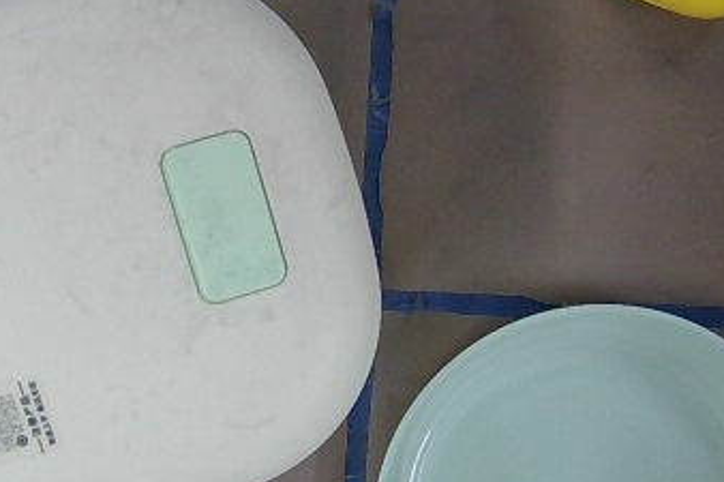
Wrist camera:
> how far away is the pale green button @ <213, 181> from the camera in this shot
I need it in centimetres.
approximately 27.4 cm
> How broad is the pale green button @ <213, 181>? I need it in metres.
approximately 0.026 m
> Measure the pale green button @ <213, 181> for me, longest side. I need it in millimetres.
approximately 44 mm
